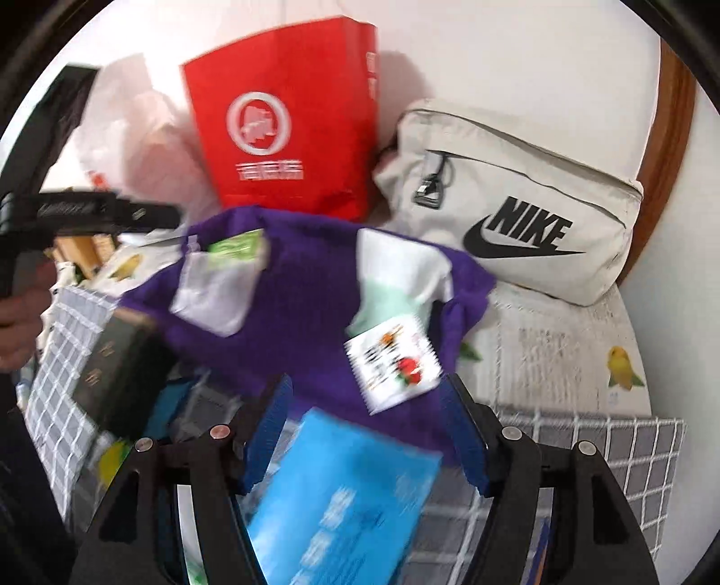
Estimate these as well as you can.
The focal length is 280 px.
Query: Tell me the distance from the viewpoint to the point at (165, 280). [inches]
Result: Its depth is about 10.7 in.
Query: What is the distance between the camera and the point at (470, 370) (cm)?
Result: Roughly 23.4 cm from the viewpoint.
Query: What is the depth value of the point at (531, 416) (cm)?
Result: I'd estimate 18.8 cm.
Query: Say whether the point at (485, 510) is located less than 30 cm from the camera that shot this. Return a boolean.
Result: true
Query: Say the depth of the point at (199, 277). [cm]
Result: Maybe 28.4 cm.
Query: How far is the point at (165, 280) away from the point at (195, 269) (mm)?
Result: About 42 mm.
